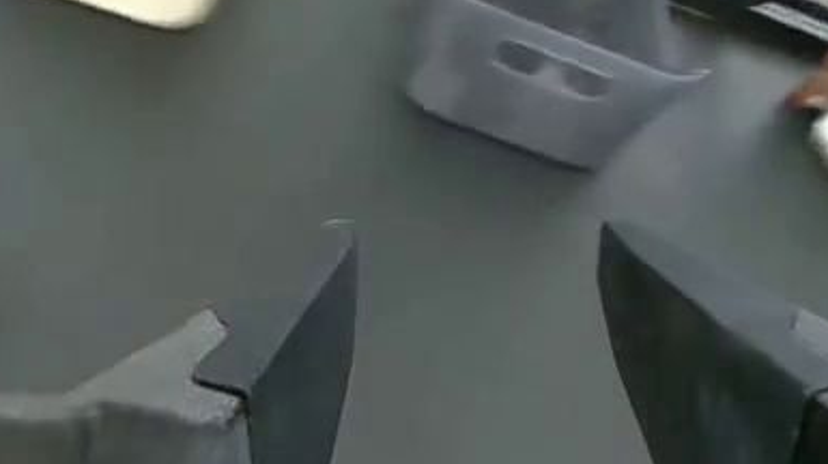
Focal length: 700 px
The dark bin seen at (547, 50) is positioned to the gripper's right.
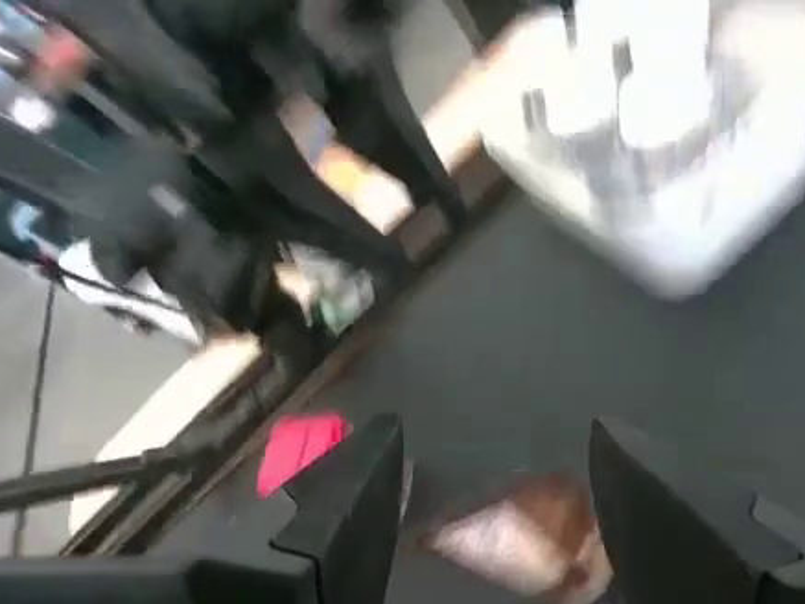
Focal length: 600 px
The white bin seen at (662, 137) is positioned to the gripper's right.
